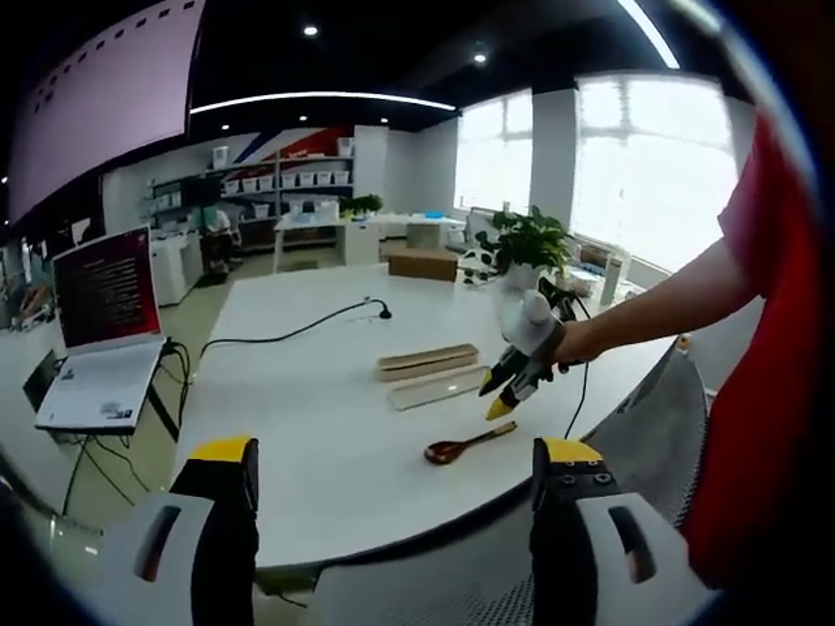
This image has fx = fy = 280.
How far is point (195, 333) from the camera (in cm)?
213.2
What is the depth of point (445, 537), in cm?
27.4
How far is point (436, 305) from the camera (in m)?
0.93
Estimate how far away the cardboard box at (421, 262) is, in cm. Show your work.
Actual size ≈ 29.4 cm
Opposite edges: (389, 260), (456, 266)
Size in the image = √((456 - 389)² + (266 - 260)²) = 67 px
Distance = focal length · actual size / size in the image = 280 · 29.4 / 67 = 122.9 cm
